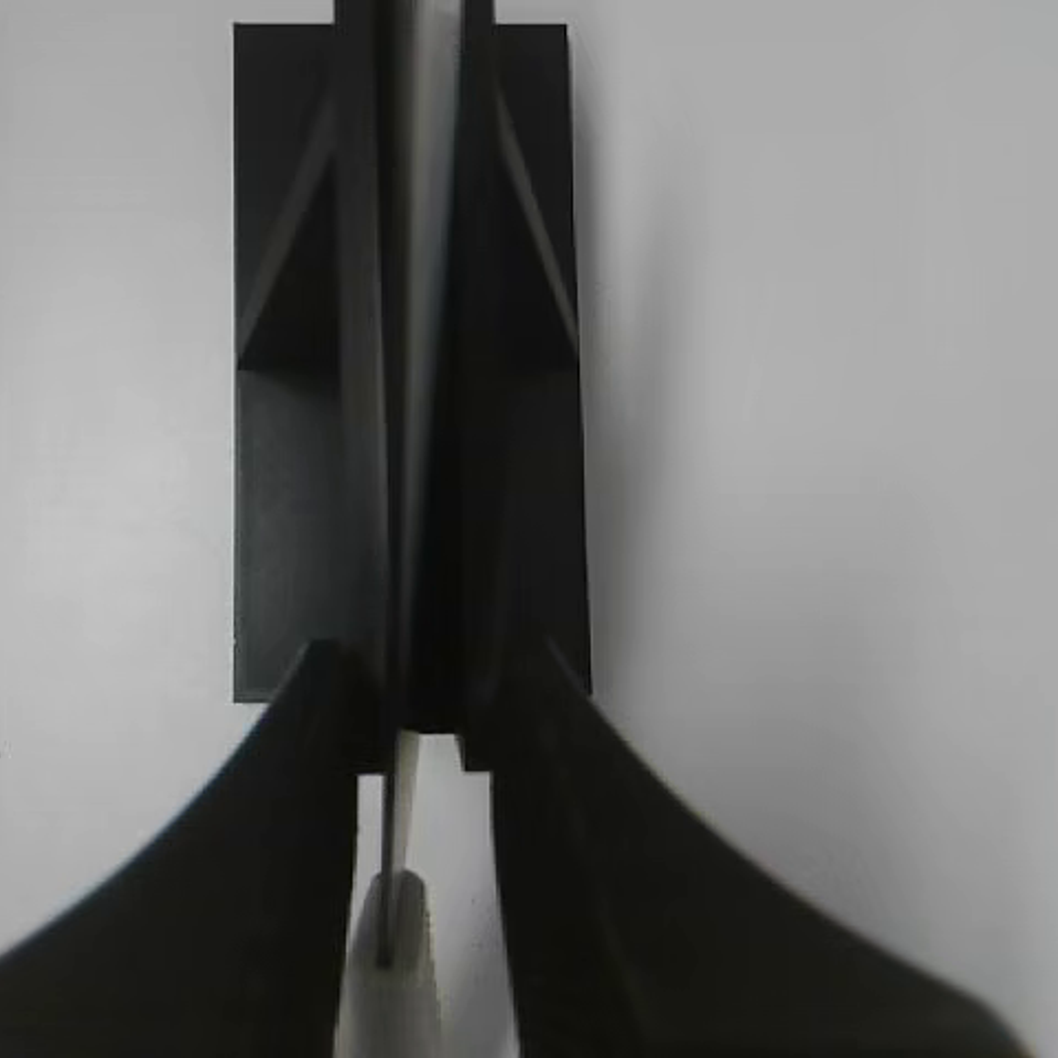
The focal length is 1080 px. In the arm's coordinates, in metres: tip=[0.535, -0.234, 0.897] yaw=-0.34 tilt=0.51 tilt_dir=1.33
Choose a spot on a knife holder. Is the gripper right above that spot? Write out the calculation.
Knife holder: pixel (296, 505)
Spot straight below the gripper: (450, 646)
Gap right in the picture ≈ -0.031 m
Gap up in the picture ≈ 0.031 m
Picture right, in the arm's axes = (cos(yaw), sin(yaw)) = (cos(-0.34), sin(-0.34)) = (0.943, -0.333)
Picture up, in the arm's axes = (-sin(yaw), cos(yaw)) = (0.333, 0.943)
Move = gap right × picture right + gap up × picture up = -0.031 × (0.943, -0.333) + 0.031 × (0.333, 0.943) = (-0.019, 0.040) m
New position = tip + move = (0.535, -0.234) + (-0.019, 0.040) = (0.516, -0.194) m
Distance to move = √((-0.019)² + 0.040²) = 0.044 m
Lined up (within 0.02 m)? 0.044 ≥ 0.02, so no
